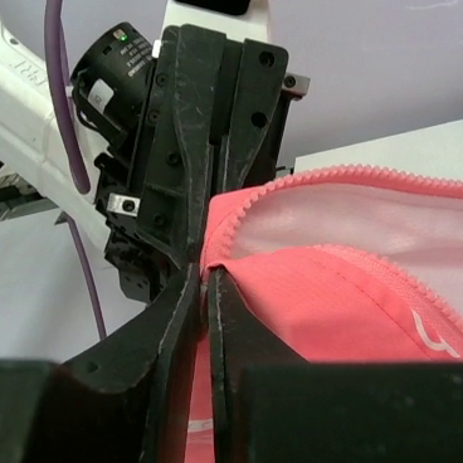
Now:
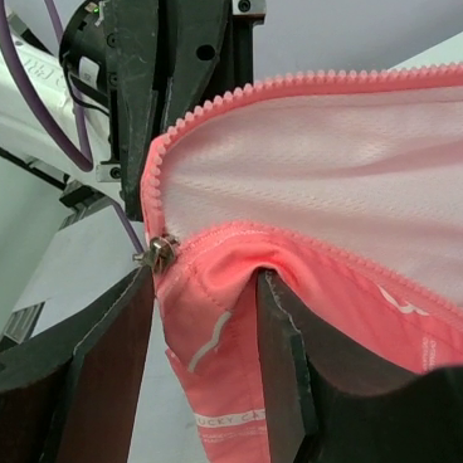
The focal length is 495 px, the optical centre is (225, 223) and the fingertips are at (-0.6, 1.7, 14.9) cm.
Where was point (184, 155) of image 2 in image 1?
[249, 218]
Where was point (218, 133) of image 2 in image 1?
[279, 204]
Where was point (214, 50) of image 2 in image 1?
[267, 119]
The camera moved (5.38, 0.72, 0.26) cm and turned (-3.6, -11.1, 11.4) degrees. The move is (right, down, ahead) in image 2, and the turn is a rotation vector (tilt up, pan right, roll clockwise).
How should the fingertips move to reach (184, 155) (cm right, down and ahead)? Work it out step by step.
Same point in image 1: (249, 218)
Lens distortion: small
Without the rotation = (249, 218) rotated by (3.6, 11.1, -11.4) degrees = (342, 172)
Parallax in x = 342 - 184 = 158 px
Pixels from centre = 342 - 225 = 117 px
Depth = (focal length * move right - pixels from centre * move ahead) / parallax = (495 * 5.38 - 117 * 0.26) / 158 = (2663.1 - 30.42) / 158 = 2632.68 / 158 = 16.7 cm
Right of the camera = (x - centre x) * depth / focal length = (184 - 225) * 16.7 / 495 = -1.4 cm
Down from the camera = (y - centre y) * depth / focal length = (155 - 223) * 16.7 / 495 = -2.3 cm
Offset = (right, down, depth) - fingertips = (-1.4, -2.3, 16.7) - (-0.6, 1.7, 14.9) = (-0.8, -4.0, 1.8) cm
Between the fingers? no
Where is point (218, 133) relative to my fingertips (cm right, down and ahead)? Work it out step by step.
Same point in image 1: (279, 204)
Lens distortion: small
Without the rotation = (279, 204) rotated by (3.6, 11.1, -11.4) degrees = (371, 151)
Parallax in x = 371 - 218 = 153 px
Pixels from centre = 371 - 225 = 146 px
Depth = (focal length * move right - pixels from centre * move ahead) / parallax = (495 * 5.38 - 146 * 0.26) / 153 = (2663.1 - 37.96) / 153 = 2625.14 / 153 = 17.2 cm
Right of the camera = (x - centre x) * depth / focal length = (218 - 225) * 17.2 / 495 = -0.2 cm
Down from the camera = (y - centre y) * depth / focal length = (133 - 223) * 17.2 / 495 = -3.1 cm
Offset = (right, down, depth) - fingertips = (-0.2, -3.1, 17.2) - (-0.6, 1.7, 14.9) = (0.4, -4.8, 2.3) cm
Between the fingers? no
